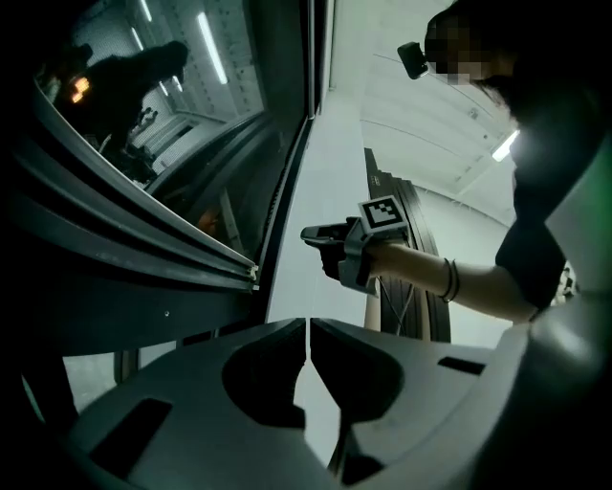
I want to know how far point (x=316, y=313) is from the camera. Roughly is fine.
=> 0.34 m.
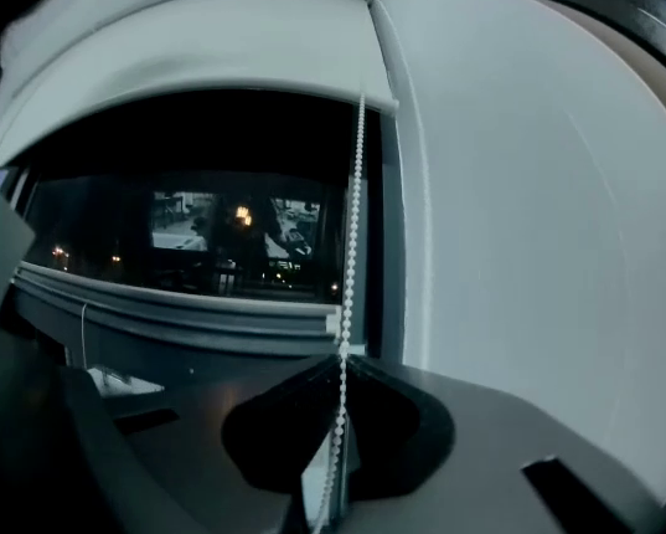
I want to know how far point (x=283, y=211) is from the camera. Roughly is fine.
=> 0.24 m.
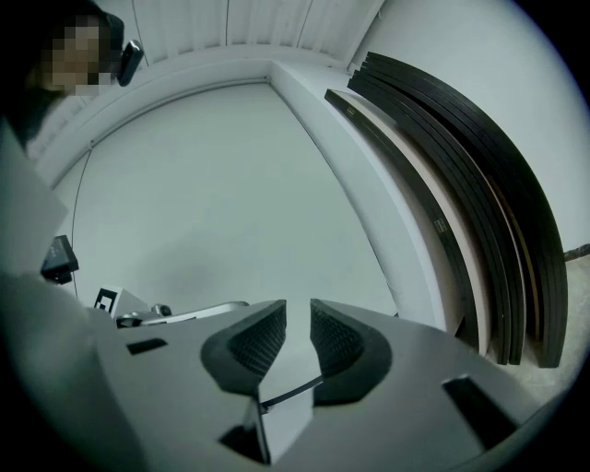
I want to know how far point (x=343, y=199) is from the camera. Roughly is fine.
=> 0.70 m.
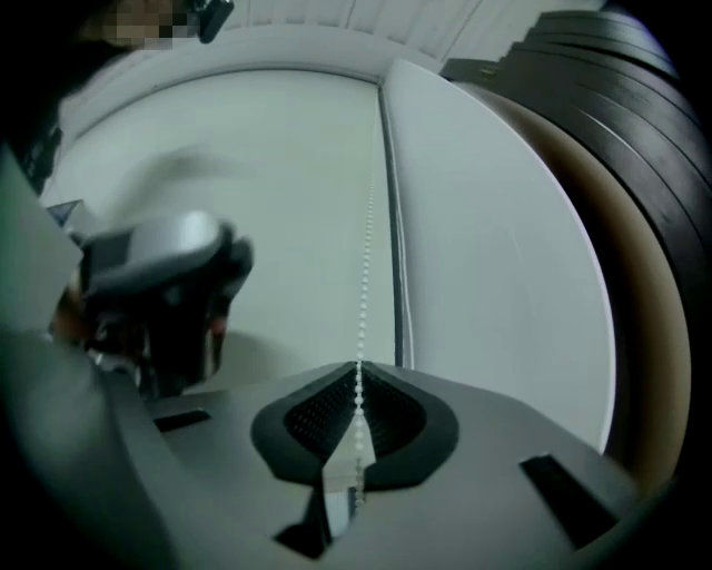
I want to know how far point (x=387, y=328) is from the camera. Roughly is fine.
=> 0.21 m.
